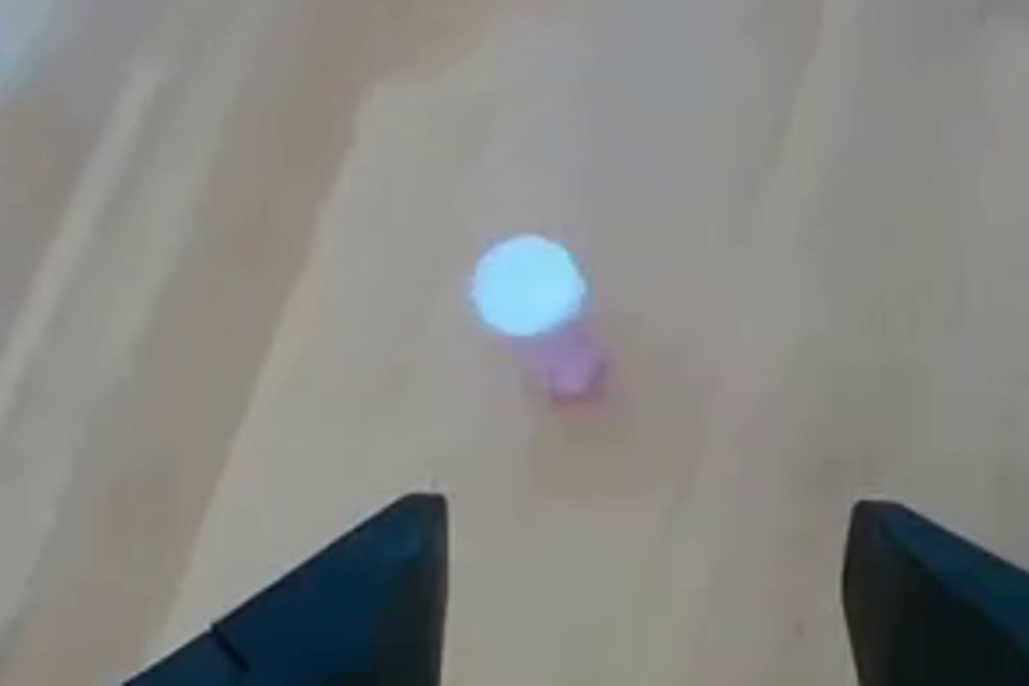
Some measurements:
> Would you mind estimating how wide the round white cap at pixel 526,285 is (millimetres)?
around 27 mm
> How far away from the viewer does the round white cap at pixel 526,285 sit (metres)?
around 0.283 m
